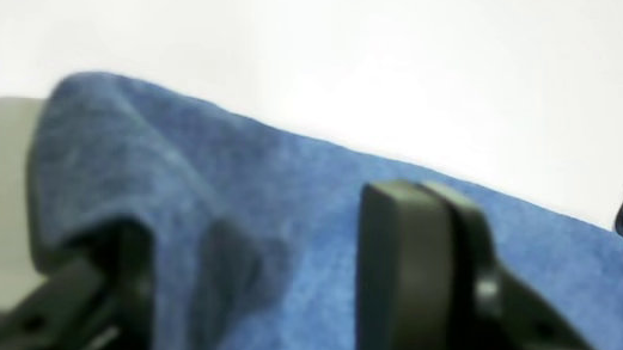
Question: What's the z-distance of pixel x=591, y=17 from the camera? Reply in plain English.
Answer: Pixel x=591, y=17 appears at a camera distance of 0.393 meters.

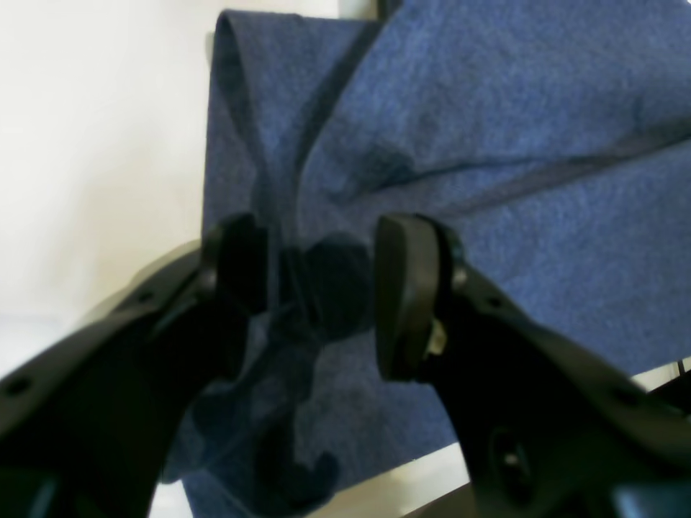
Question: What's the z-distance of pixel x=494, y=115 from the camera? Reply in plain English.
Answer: Pixel x=494, y=115 appears at a camera distance of 0.156 meters.

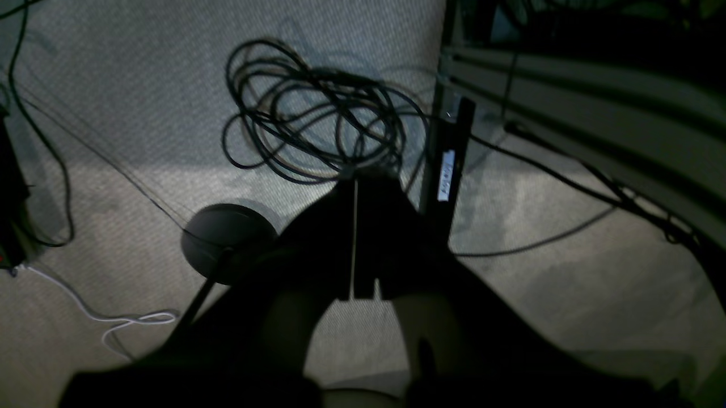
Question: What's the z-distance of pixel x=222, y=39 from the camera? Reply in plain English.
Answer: Pixel x=222, y=39 appears at a camera distance of 0.149 meters.

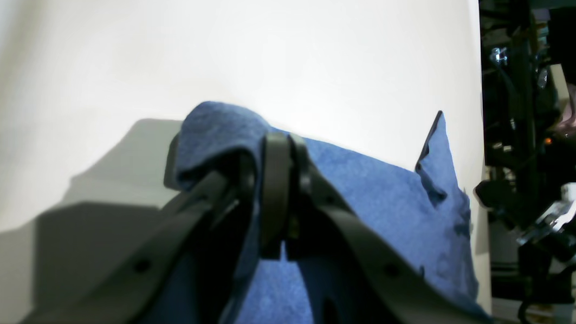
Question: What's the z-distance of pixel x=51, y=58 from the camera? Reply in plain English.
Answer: Pixel x=51, y=58 appears at a camera distance of 0.111 meters.

